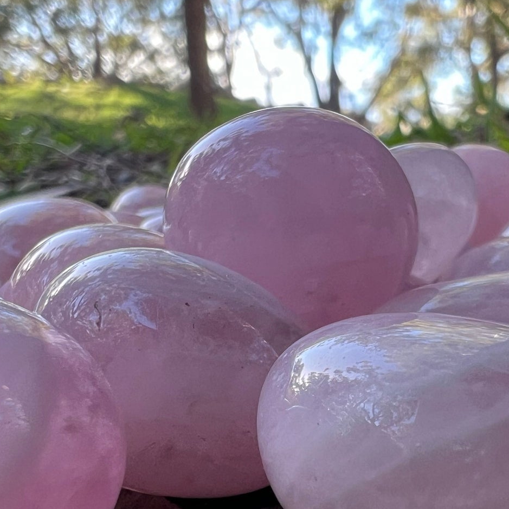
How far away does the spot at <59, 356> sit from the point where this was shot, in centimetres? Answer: Around 9.1 centimetres.
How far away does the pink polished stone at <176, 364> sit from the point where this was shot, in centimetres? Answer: Around 10.1 centimetres.
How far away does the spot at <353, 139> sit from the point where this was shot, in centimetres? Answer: Around 12.2 centimetres.
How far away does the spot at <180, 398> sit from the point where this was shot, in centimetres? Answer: Around 10.1 centimetres.
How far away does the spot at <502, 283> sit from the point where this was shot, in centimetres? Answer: Around 11.2 centimetres.
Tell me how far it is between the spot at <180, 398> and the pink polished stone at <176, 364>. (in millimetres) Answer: Straight line: 3 millimetres.
